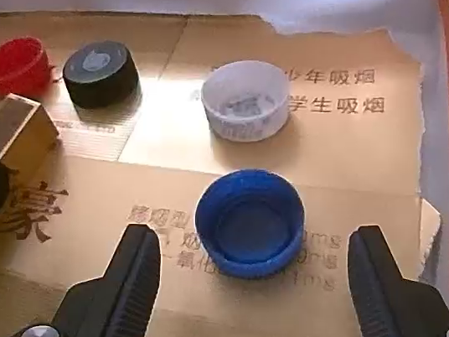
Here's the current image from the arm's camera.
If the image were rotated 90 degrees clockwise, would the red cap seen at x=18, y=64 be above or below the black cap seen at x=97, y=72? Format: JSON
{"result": "above"}
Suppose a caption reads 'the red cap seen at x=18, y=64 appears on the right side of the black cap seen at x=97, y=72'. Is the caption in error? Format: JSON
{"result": "yes"}
